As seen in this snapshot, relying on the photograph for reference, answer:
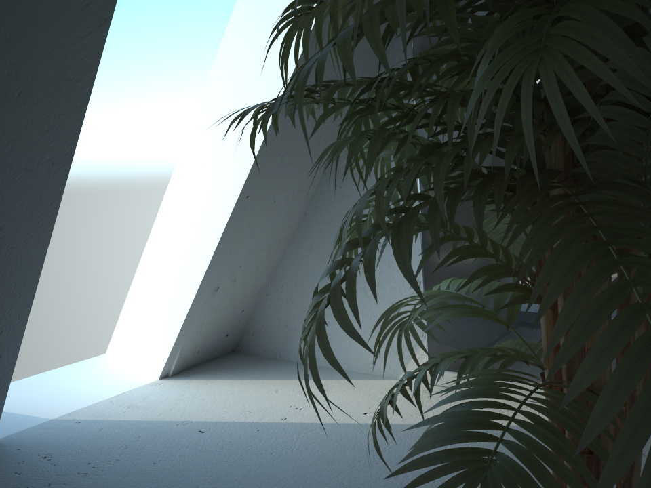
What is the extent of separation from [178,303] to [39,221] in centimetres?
88

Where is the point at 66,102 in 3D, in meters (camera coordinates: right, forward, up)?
(-0.59, 1.37, 0.33)

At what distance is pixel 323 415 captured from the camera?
6.55 feet

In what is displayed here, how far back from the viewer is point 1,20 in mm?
1160

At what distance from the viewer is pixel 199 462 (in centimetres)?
172

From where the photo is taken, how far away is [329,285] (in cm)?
66

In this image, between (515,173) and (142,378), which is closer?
(515,173)

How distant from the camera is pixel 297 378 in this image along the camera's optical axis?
7.85 feet

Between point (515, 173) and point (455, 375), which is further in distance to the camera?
point (455, 375)

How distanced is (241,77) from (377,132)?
1430 millimetres

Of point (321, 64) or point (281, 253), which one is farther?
point (281, 253)

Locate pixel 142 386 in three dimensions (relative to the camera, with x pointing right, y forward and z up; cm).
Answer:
(-74, 242, -58)

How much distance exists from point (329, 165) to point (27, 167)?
1213 mm

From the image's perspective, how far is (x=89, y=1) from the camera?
4.15 ft

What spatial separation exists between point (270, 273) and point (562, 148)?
80.1 inches

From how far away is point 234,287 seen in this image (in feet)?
8.10

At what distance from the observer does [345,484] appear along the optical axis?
60.7 inches

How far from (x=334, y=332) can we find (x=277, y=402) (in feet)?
1.41

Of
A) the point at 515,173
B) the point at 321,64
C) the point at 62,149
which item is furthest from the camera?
the point at 62,149

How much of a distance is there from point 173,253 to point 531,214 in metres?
1.92

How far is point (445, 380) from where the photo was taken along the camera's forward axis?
2.18 m

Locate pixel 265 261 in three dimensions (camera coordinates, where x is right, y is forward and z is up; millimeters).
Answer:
(-251, 2509, -72)

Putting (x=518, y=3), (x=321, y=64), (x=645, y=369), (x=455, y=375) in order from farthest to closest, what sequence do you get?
1. (x=455, y=375)
2. (x=518, y=3)
3. (x=321, y=64)
4. (x=645, y=369)
